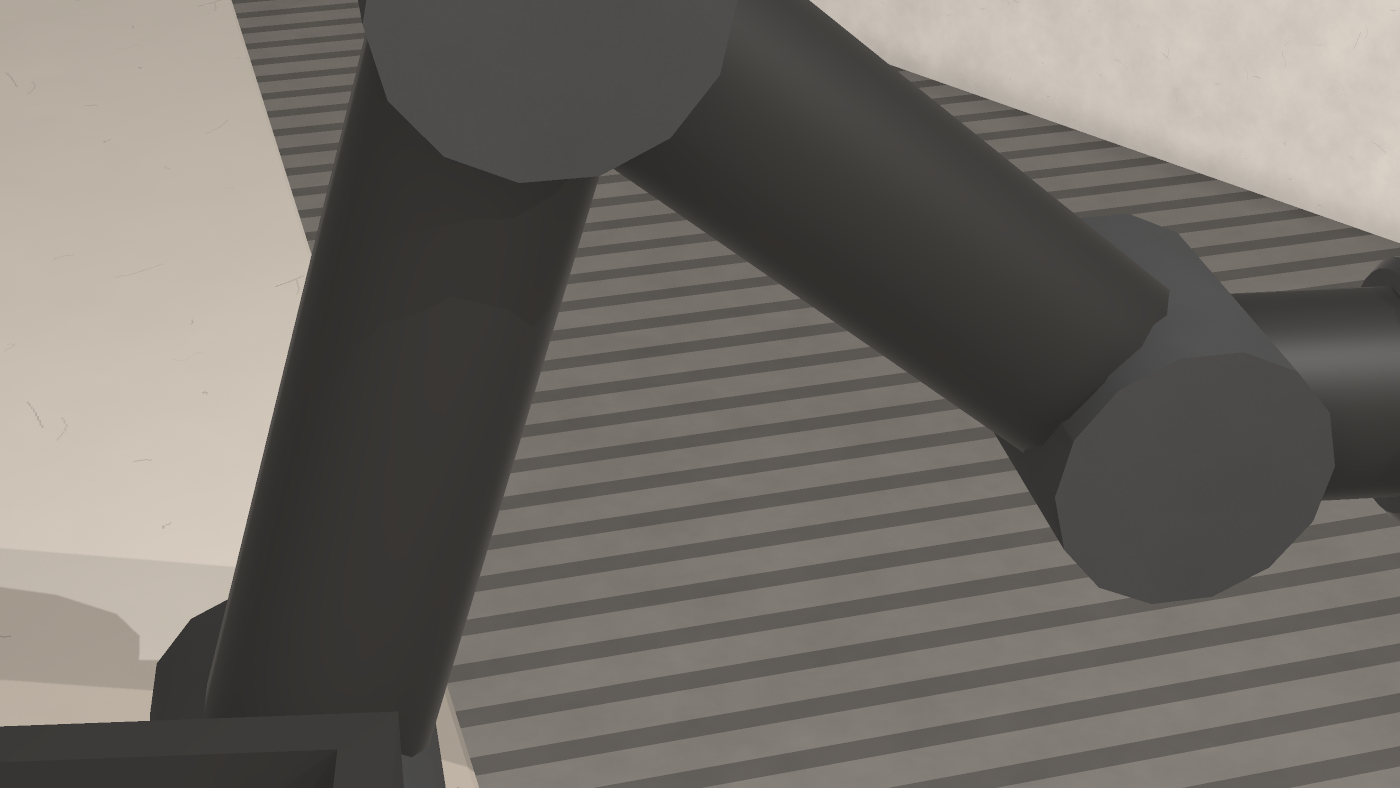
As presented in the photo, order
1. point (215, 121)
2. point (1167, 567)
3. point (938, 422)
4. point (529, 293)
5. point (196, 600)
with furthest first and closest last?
point (938, 422) → point (215, 121) → point (196, 600) → point (1167, 567) → point (529, 293)

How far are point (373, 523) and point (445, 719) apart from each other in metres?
0.258

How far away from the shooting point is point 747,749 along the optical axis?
1.722m

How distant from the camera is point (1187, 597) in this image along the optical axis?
24.23 inches

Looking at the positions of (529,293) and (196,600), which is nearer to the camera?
(529,293)

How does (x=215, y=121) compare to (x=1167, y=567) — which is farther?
(x=215, y=121)

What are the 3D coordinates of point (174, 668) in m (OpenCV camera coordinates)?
(-0.141, 0.073, 0.612)

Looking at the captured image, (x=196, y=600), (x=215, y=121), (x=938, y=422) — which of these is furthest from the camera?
(x=938, y=422)

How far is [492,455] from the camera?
0.539 metres

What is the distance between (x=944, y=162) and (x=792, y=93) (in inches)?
1.97

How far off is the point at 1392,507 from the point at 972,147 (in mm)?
176

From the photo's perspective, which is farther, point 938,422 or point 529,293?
point 938,422

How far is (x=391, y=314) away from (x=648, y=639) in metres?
1.350

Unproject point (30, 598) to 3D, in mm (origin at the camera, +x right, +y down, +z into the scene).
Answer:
(-246, 75, 839)

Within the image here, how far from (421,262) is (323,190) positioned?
212.3 centimetres

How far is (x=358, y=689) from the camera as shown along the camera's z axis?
556 millimetres

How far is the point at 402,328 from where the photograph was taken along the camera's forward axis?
512mm

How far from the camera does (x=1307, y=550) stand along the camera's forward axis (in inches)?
77.19

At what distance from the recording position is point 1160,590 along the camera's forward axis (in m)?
0.612

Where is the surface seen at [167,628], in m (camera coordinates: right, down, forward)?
(-0.192, 0.085, 0.823)

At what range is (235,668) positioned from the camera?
1.853 feet

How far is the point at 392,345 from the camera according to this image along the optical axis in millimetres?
514

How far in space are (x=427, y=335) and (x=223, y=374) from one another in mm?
495
